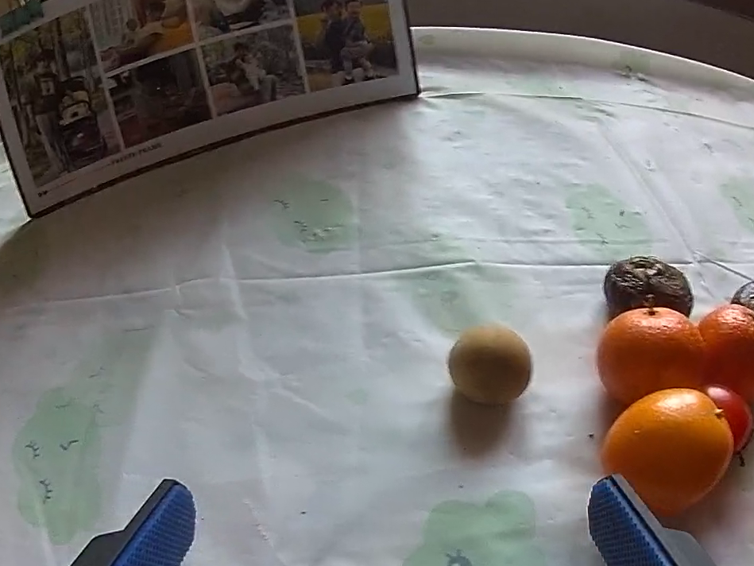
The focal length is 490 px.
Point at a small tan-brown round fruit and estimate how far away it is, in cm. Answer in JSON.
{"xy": [489, 365], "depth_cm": 15.5}
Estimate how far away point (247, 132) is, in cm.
29.7
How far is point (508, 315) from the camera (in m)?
0.19
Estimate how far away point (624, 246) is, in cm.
22.0
